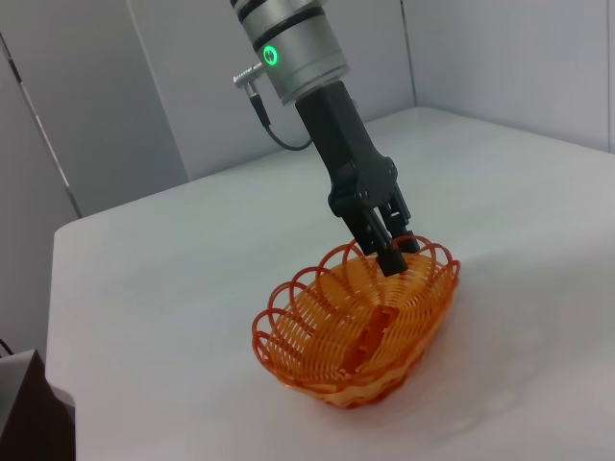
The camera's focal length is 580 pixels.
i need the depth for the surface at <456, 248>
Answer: 51.3 centimetres.
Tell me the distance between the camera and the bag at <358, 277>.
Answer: I can't spot any bag.
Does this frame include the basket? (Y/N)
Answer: Y.
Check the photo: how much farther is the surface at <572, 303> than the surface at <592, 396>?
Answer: 7.8 centimetres.
